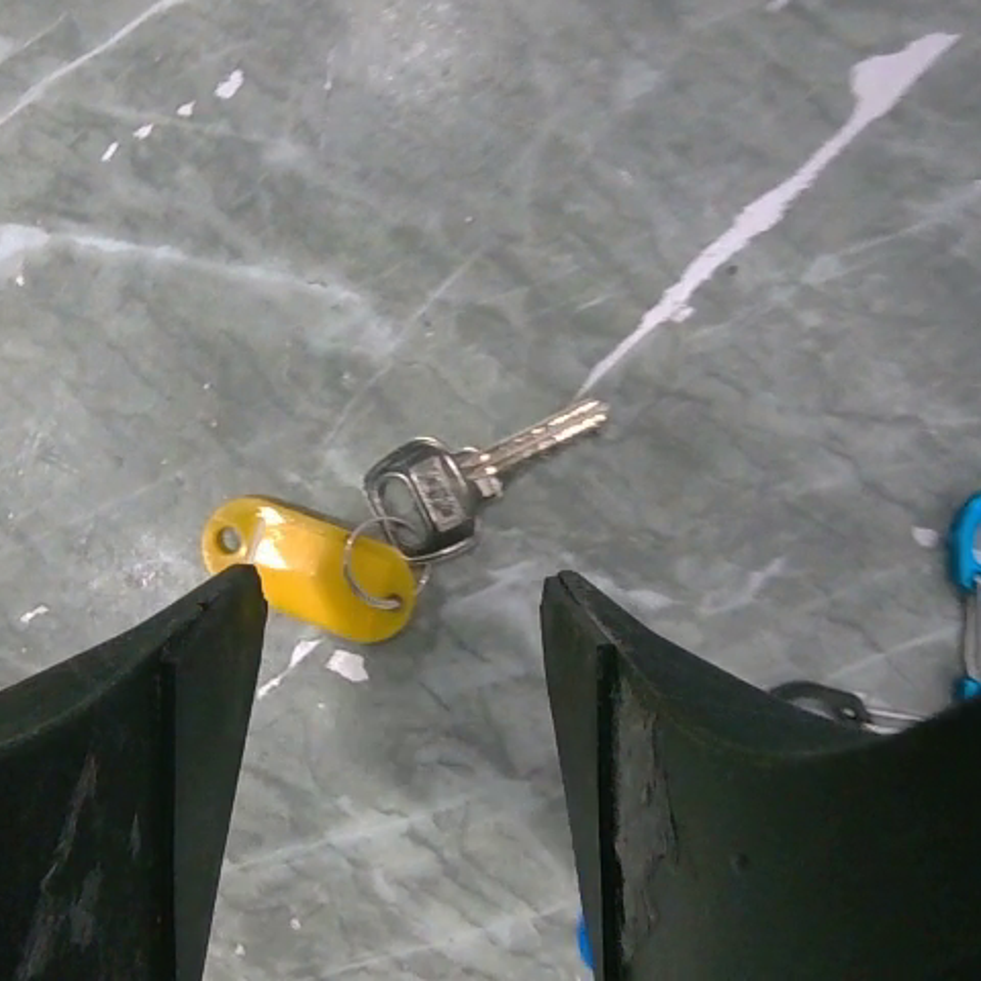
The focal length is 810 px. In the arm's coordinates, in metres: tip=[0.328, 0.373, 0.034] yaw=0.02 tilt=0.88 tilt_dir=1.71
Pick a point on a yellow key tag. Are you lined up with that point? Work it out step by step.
Yellow key tag: pixel (297, 546)
Going straight down, the gripper lands at: (431, 562)
Error right in the image: about -0.029 m
Error up in the image: about 0.003 m
Image right, in the arm's axes = (cos(yaw), sin(yaw)) = (cos(0.02), sin(0.02)) = (1.000, 0.020)
Image up, in the arm's axes = (-sin(yaw), cos(yaw)) = (-0.020, 1.000)
Move = error right * image right + error up * image up = -0.029 * (1.000, 0.020) + 0.003 * (-0.020, 1.000) = (-0.029, 0.002) m
New position = tip + move = (0.328, 0.373) + (-0.029, 0.002) = (0.299, 0.375) m
Distance to move = sqrt((-0.029)^2 + 0.002^2) = 0.029 m
Lined up (within 0.02 m)? 0.029 >= 0.02, so no
